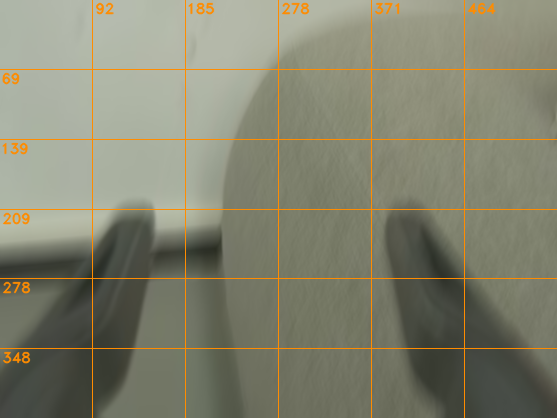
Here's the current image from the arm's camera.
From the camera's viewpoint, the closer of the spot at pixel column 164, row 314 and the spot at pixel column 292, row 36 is the spot at pixel column 292, row 36.
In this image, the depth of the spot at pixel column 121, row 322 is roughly 9.0 centimetres.
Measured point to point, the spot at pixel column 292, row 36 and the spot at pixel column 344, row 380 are 36.6 centimetres apart.
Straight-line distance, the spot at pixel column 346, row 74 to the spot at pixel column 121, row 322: 22.8 centimetres.
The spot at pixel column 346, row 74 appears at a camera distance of 29.3 centimetres.
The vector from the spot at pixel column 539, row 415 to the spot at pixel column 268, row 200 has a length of 23.3 centimetres.
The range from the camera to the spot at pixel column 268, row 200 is 29.3 centimetres.
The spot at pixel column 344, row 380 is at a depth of 20.1 centimetres.
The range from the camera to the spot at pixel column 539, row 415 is 6.4 centimetres.
